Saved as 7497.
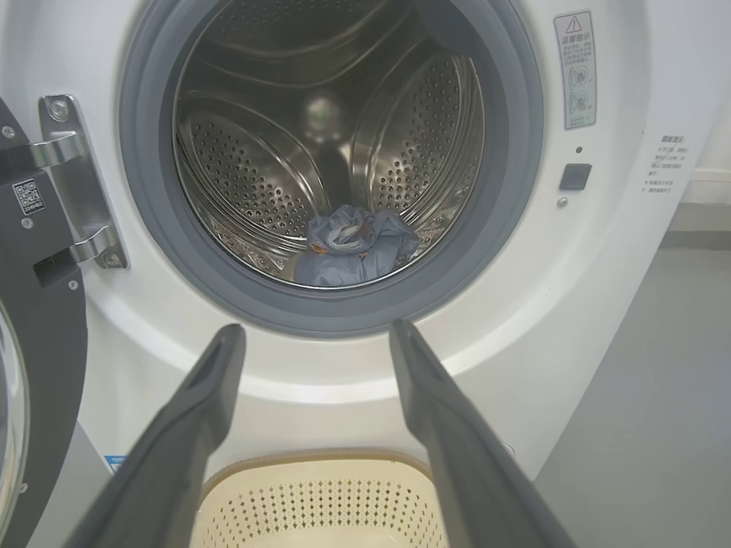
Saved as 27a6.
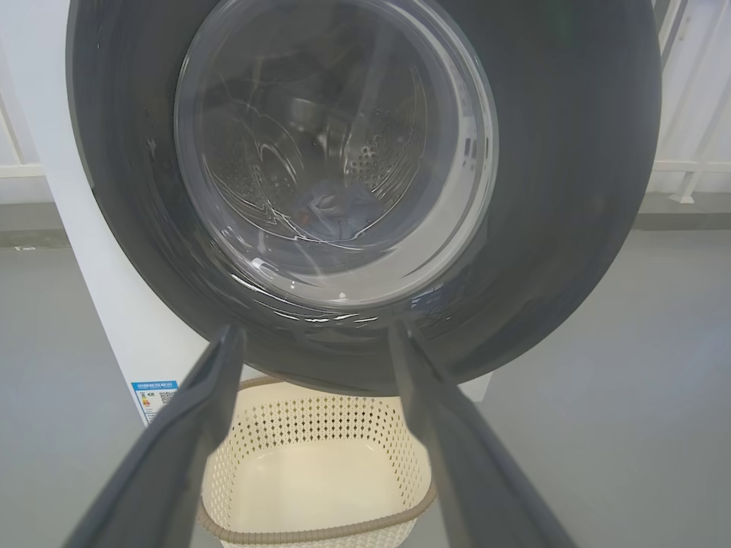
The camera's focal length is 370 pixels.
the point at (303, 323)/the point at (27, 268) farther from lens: the point at (27, 268)
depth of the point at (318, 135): 42.5 centimeters
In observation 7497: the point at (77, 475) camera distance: 49.7 centimeters
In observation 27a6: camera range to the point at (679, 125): 147.7 centimeters
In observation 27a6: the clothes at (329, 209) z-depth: 46.6 centimeters
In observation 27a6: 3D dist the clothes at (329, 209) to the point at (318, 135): 9.0 centimeters
